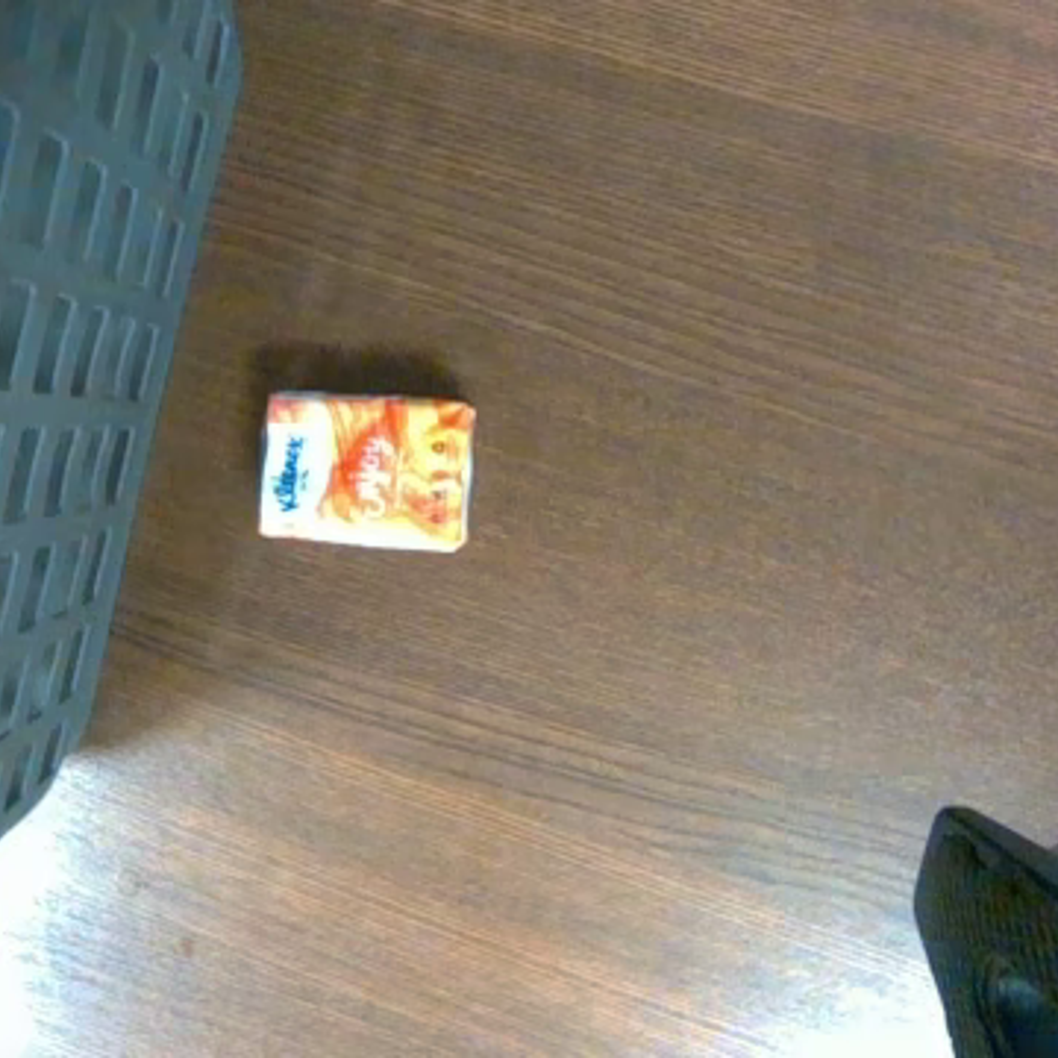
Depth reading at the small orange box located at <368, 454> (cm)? 34.2
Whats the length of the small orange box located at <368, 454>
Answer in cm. 7.4
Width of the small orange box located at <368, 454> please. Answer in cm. 5.3
